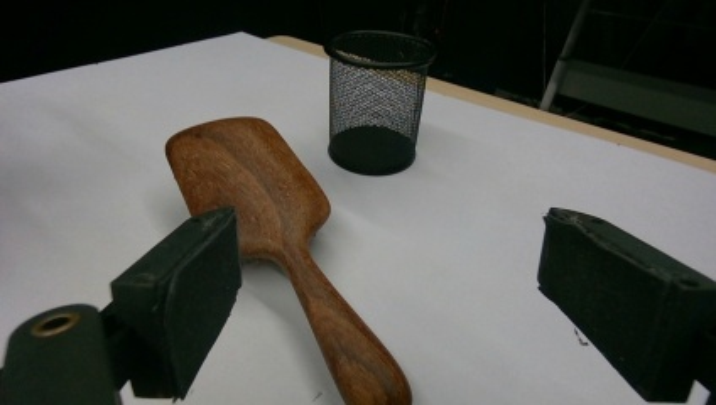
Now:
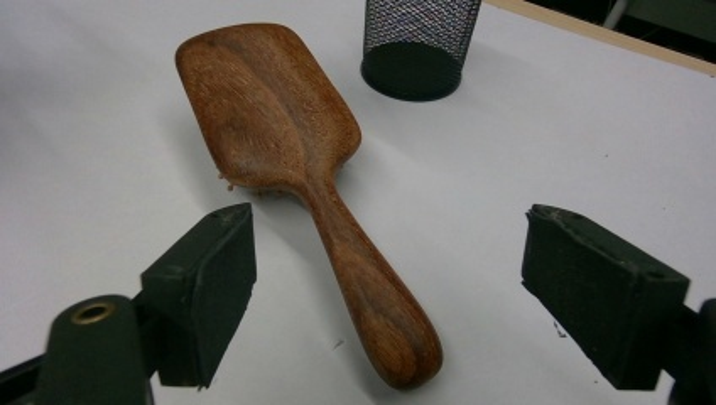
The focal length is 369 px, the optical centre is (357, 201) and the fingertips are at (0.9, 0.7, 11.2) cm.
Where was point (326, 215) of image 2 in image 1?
[302, 277]
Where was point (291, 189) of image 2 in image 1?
[270, 257]
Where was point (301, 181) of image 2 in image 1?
[279, 248]
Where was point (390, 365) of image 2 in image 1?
out of view
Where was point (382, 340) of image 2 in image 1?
[356, 383]
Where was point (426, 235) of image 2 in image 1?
[393, 290]
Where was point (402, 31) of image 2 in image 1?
[362, 116]
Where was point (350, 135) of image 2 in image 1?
[320, 207]
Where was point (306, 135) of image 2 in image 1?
[282, 209]
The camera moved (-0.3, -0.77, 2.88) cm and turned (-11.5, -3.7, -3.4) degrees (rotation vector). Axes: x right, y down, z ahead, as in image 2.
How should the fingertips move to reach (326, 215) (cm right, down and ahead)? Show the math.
Match in image 1: (302, 277)
Lens distortion: small
Corrected for the turn = (302, 277) rotated by (11.5, 3.7, 3.4) degrees = (325, 199)
Shift in y = 199 - 215 = -16 px
Pixels from centre = 199 - 201 = -2 px
Depth = (focal length * move down - pixels from centre * move ahead) / shift = (369 * (-0.77) - (-2) * 2.88) / (-16) = (-284.13 - (-5.76)) / (-16) = -278.37 / (-16) = 17.4 cm
Right of the camera = (x - centre x) * depth / focal length = (326 - 357) * 17.4 / 369 = -1.5 cm
Down from the camera = (y - centre y) * depth / focal length = (215 - 201) * 17.4 / 369 = 0.7 cm
Offset = (right, down, depth) - fingertips = (-1.5, 0.7, 17.4) - (0.9, 0.7, 11.2) = (-2.4, 0.0, 6.2) cm
Between the fingers? no
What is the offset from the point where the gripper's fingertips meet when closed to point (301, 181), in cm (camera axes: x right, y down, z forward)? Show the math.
Match in image 1: (279, 248)
Lens distortion: small
Corrected for the turn = (279, 248) rotated by (11.5, 3.7, 3.4) degrees = (304, 170)
Shift in y = 170 - 181 = -11 px
Pixels from centre = 170 - 201 = -31 px
Depth = (focal length * move down - pixels from centre * move ahead) / shift = (369 * (-0.77) - (-31) * 2.88) / (-11) = (-284.13 - (-89.28)) / (-11) = -194.85 / (-11) = 17.7 cm
Right of the camera = (x - centre x) * depth / focal length = (301 - 357) * 17.7 / 369 = -2.7 cm
Down from the camera = (y - centre y) * depth / focal length = (181 - 201) * 17.7 / 369 = -1.0 cm
Offset = (right, down, depth) - fingertips = (-2.7, -1.0, 17.7) - (0.9, 0.7, 11.2) = (-3.6, -1.7, 6.5) cm
Between the fingers? no
